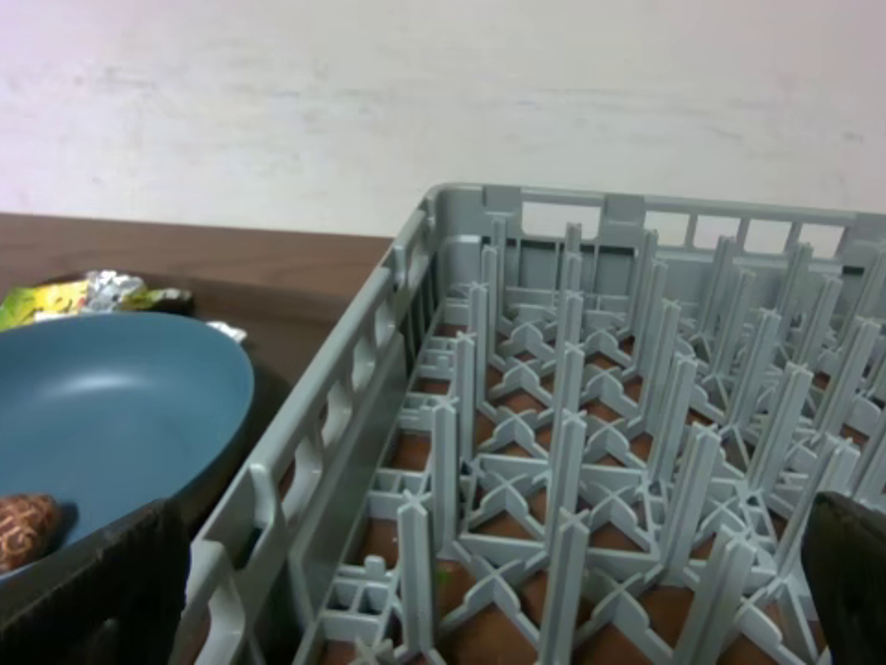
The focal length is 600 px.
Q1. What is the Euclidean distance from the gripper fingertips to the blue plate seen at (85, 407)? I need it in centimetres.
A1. 36 centimeters

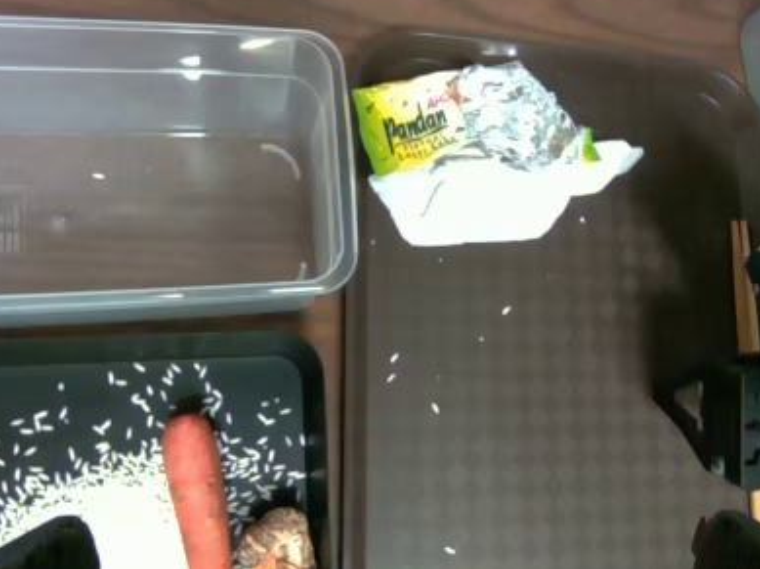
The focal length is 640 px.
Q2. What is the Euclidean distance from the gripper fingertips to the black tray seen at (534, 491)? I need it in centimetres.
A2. 31 centimeters

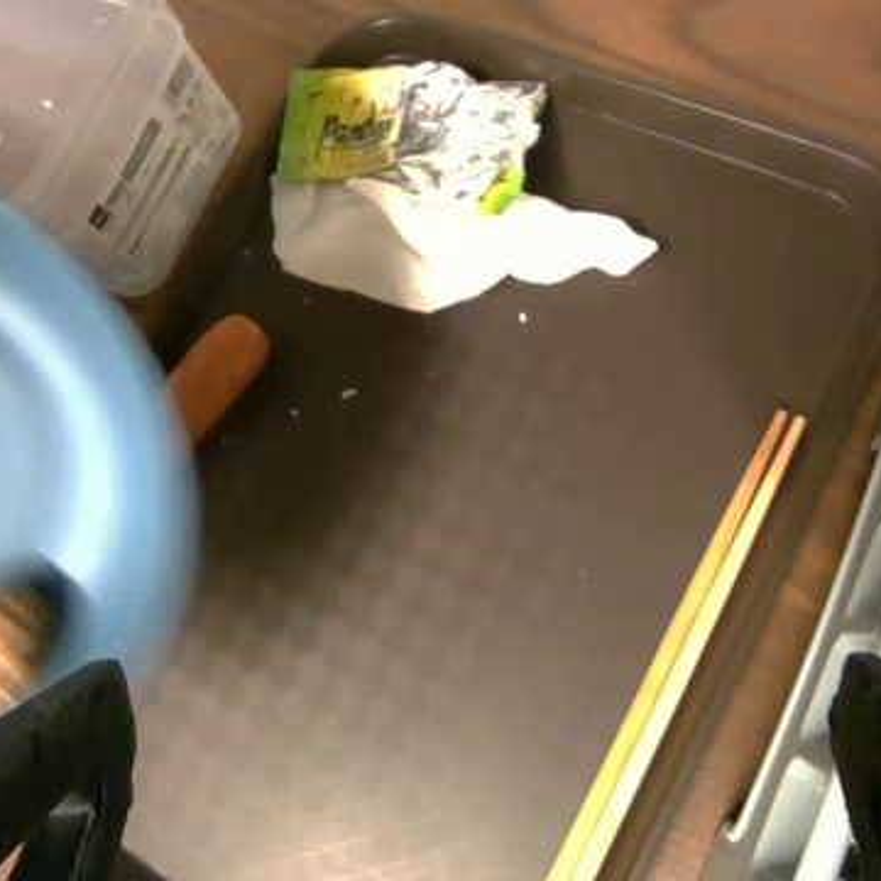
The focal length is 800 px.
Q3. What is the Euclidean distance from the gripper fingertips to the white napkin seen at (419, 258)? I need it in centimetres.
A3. 28 centimeters

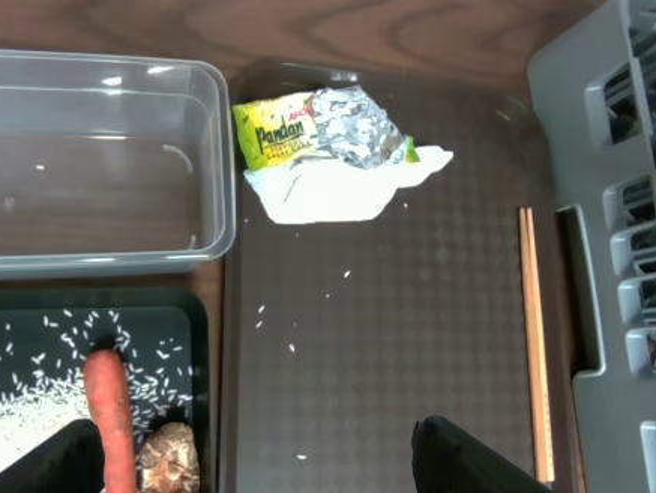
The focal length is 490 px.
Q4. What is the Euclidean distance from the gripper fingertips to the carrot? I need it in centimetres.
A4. 26 centimeters

